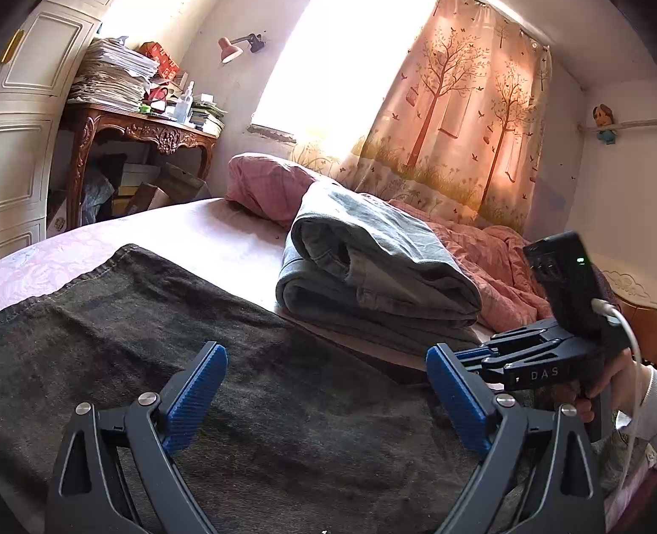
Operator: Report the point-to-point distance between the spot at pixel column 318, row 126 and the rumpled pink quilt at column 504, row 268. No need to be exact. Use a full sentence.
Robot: The real-world distance between the spot at pixel column 318, row 126 and the rumpled pink quilt at column 504, row 268 is approximately 109 centimetres.
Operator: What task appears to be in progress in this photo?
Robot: Folding clothes on a bed
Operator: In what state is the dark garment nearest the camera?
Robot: It is spread out flat and unfolded.
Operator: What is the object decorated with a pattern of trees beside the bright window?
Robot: It is a curtain.
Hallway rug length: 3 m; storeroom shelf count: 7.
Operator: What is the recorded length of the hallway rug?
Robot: 3 m
